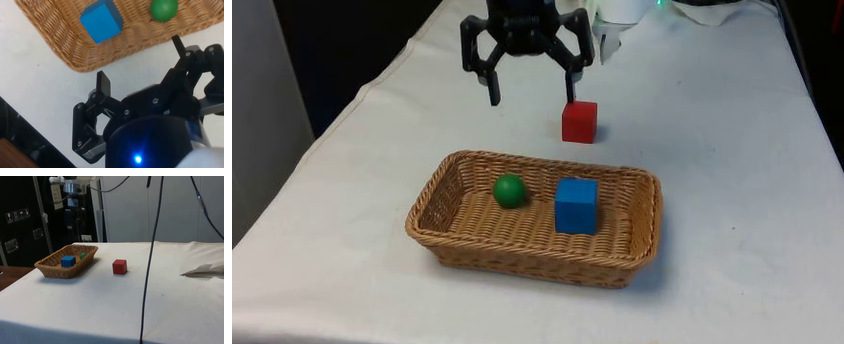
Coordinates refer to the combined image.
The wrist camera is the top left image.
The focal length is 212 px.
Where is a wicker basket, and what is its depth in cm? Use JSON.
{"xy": [63, 38], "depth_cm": 39.0}
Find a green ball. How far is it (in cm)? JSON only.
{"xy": [163, 9], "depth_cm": 32.1}
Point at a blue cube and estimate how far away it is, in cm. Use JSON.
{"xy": [101, 21], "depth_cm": 33.1}
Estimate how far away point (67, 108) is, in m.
0.557
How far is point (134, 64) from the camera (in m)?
0.448
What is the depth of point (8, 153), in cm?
77.1
